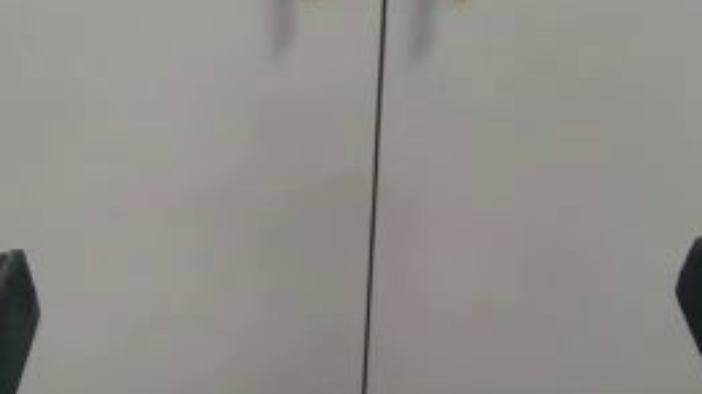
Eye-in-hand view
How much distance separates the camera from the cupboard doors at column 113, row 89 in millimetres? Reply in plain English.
The cupboard doors at column 113, row 89 lies at roughly 551 mm from the camera.
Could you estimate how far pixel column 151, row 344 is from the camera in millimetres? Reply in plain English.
The camera sees pixel column 151, row 344 at a depth of 663 mm.
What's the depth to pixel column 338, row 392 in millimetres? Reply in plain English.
Relative to the camera, pixel column 338, row 392 sits at a depth of 686 mm.
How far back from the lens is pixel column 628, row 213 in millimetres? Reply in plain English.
Relative to the camera, pixel column 628, row 213 sits at a depth of 591 mm.
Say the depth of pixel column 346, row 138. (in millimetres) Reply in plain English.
From the lens, pixel column 346, row 138 is about 566 mm away.
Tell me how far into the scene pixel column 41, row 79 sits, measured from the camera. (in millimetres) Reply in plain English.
Seen from the camera, pixel column 41, row 79 lies at a depth of 549 mm.
